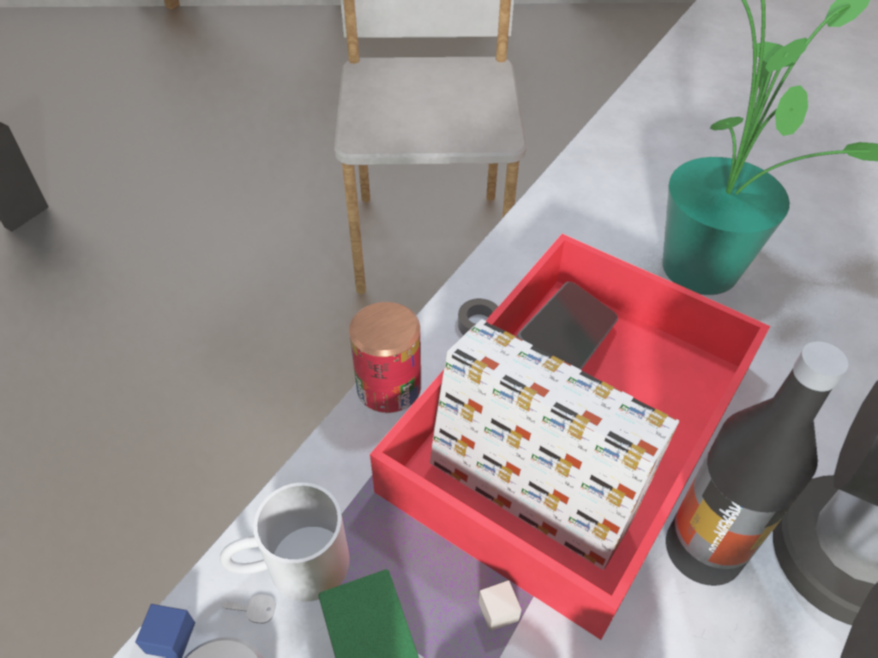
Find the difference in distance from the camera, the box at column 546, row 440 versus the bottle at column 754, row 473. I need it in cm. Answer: roughly 9 cm
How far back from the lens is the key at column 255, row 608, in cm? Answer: roughly 70 cm
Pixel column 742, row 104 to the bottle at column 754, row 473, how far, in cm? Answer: roughly 86 cm
